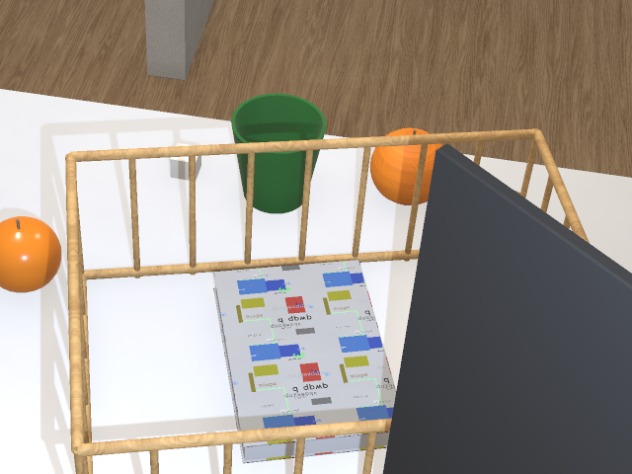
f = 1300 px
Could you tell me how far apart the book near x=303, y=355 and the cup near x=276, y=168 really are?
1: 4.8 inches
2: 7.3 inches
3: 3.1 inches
2: 7.3 inches

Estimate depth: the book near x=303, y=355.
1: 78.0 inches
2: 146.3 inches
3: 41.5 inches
3: 41.5 inches

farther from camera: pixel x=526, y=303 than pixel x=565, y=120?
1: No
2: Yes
1: No

